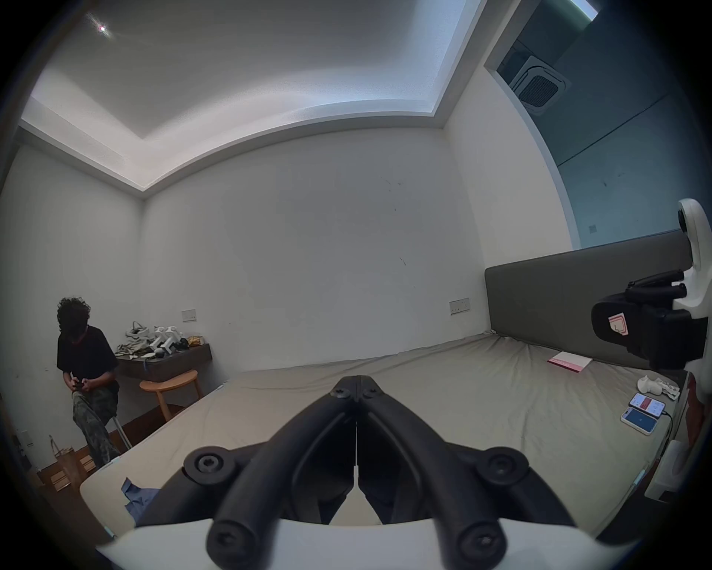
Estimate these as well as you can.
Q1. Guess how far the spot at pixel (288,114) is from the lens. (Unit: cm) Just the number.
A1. 140

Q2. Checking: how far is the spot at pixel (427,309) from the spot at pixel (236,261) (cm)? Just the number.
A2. 149

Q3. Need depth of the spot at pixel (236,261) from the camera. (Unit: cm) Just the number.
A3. 145

